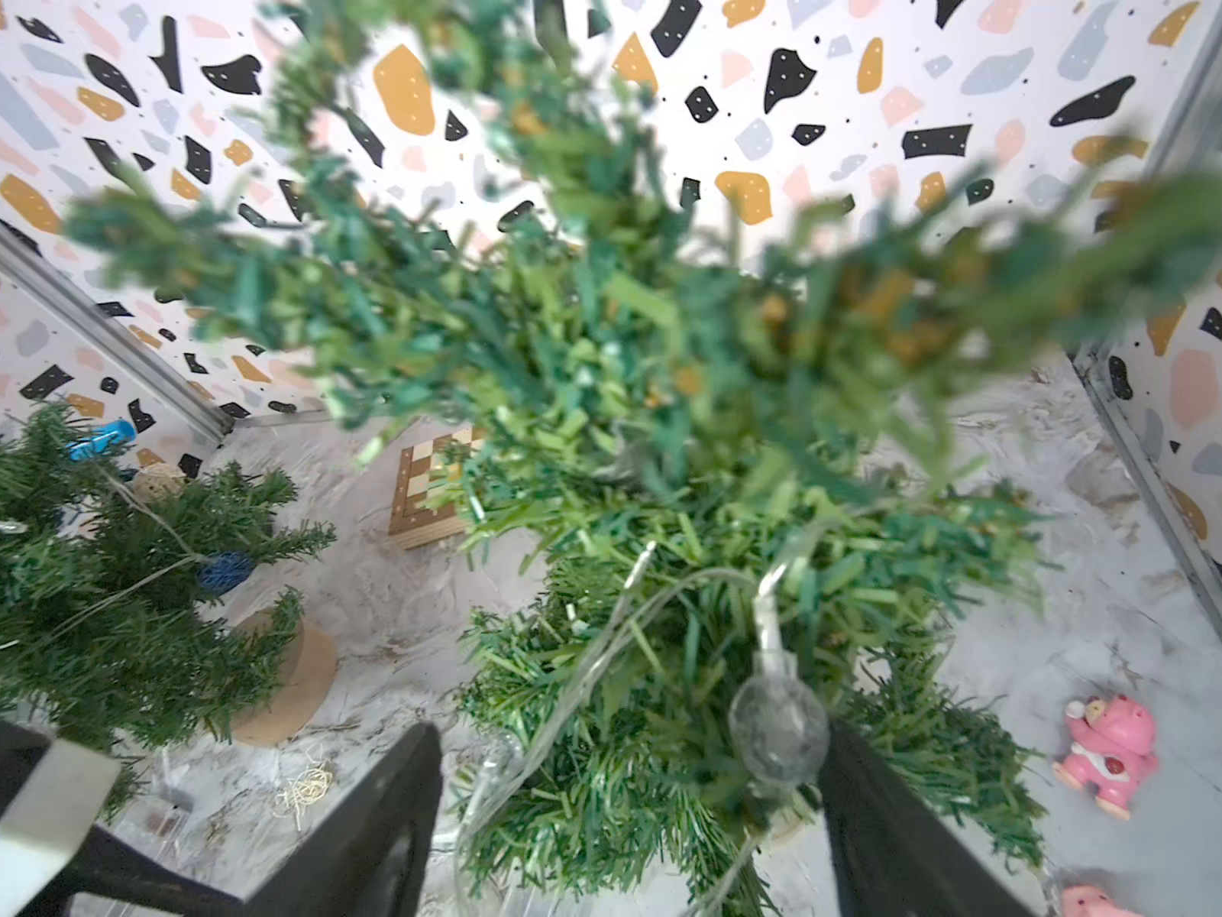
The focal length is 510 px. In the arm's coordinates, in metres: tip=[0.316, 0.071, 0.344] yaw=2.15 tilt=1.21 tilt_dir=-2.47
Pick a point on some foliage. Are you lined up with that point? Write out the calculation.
Foliage: at (138, 670)
Where the gripper would land if it went straight down: (752, 893)
Gap right in the picture ≈ -0.382 m
Gap up in the picture ≈ 0.101 m
Picture right, in the arm's axes = (cos(yaw), sin(yaw)) = (cos(2.15), sin(2.15)) = (-0.547, 0.837)
Picture up, in the arm's axes = (-sin(yaw), cos(yaw)) = (-0.837, -0.547)
Move = gap right · picture right + gap up · picture up = -0.382 · (-0.547, 0.837) + 0.101 · (-0.837, -0.547) = (0.124, -0.375) m
Goal = tip + move = (0.316, 0.071) + (0.124, -0.375) = (0.440, -0.304) m
Distance to move = √(0.124² + (-0.375)²) = 0.395 m
Lined up (within 0.02 m)? 0.395 ≥ 0.02, so no
